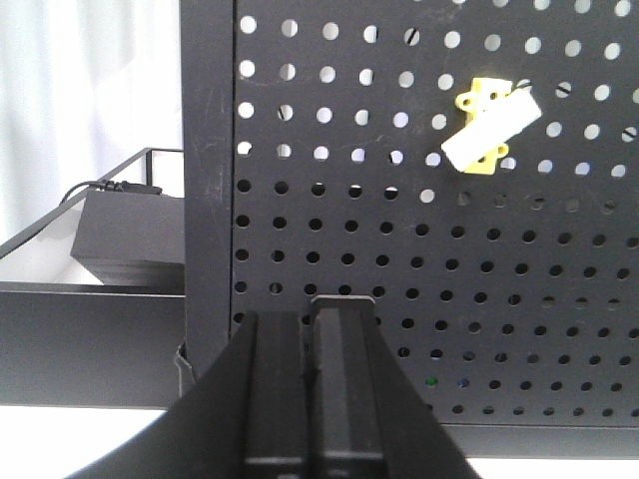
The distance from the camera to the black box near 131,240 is 10.5 in.
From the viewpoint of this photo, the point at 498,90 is 7.7 in away.
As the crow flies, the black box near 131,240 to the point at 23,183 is 30.9 in.
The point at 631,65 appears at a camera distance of 7.8 in.
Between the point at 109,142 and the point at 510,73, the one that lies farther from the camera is the point at 109,142.
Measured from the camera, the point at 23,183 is 36.1 in away.
